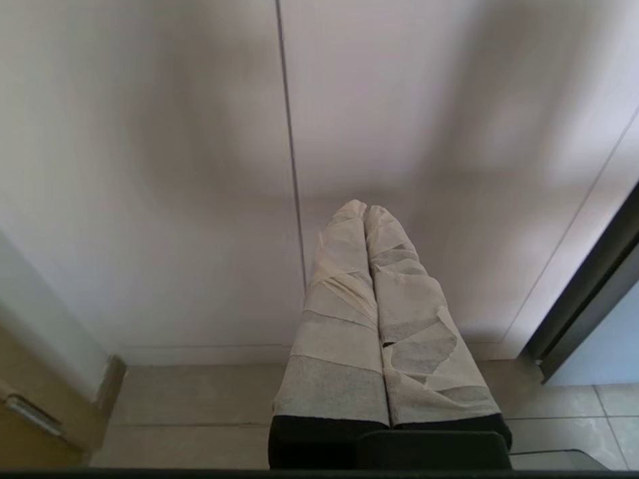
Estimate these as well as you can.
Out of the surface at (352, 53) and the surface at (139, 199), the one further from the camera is the surface at (139, 199).
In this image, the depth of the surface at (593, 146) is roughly 0.60m.
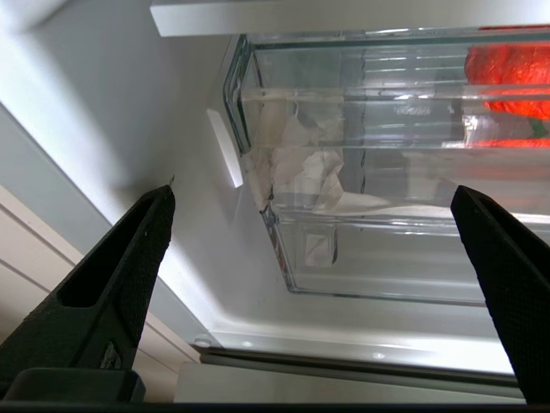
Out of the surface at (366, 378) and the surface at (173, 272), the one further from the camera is the surface at (366, 378).
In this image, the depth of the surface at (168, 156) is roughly 0.13m.
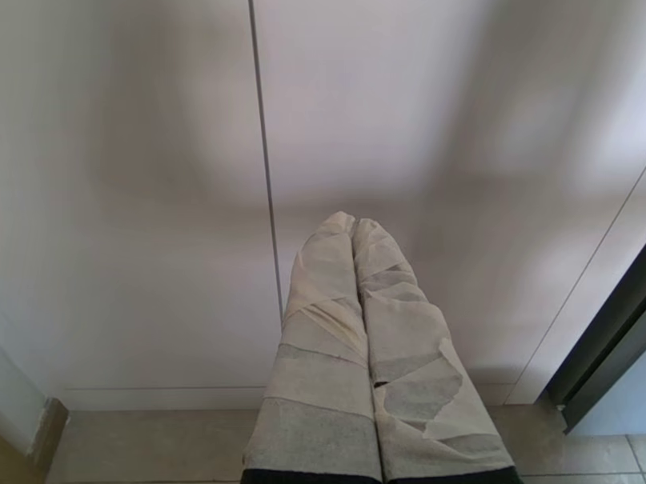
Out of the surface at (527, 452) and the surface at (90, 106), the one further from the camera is the surface at (527, 452).
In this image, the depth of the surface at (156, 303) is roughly 0.80m.
